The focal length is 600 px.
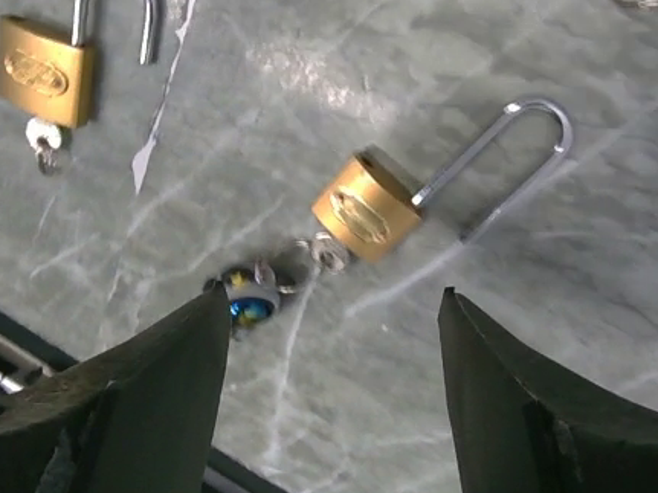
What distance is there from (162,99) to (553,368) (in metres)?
0.176

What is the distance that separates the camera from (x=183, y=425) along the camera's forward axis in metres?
0.112

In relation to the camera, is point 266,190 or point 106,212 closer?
point 266,190

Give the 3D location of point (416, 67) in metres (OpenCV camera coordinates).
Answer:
(0.027, -0.056, 0.186)

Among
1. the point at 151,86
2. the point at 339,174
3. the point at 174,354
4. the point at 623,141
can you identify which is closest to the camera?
the point at 174,354

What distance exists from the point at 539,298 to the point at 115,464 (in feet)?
0.515

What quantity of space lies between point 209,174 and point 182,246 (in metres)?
0.035

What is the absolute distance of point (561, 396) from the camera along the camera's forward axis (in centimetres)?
8.2

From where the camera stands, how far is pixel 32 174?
0.847 ft

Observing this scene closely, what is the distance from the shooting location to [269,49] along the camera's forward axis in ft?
0.655

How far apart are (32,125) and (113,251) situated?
59 mm

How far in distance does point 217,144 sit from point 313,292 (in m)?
0.066

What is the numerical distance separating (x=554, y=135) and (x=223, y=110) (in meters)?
0.113

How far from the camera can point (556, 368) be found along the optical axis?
0.094m

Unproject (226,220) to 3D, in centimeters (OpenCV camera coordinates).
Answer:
(-3.9, -1.0, 23.3)

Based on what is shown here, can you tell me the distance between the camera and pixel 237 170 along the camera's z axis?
0.222 m

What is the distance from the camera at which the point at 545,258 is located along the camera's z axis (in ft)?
0.642

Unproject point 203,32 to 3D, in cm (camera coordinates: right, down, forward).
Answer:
(-4.3, -7.3, 20.5)

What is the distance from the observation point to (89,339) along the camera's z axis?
0.287m

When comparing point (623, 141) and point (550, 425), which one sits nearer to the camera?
point (550, 425)

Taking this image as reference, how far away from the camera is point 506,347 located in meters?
0.103

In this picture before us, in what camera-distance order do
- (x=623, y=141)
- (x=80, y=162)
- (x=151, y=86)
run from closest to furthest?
(x=623, y=141)
(x=151, y=86)
(x=80, y=162)
